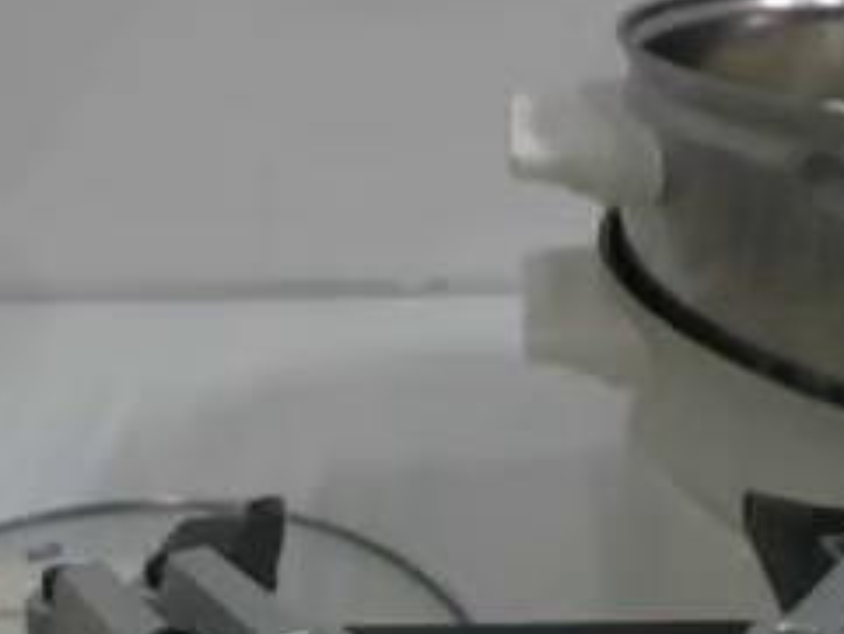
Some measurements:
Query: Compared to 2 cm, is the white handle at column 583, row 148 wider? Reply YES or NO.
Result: YES
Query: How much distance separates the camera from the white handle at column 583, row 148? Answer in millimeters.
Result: 338 mm
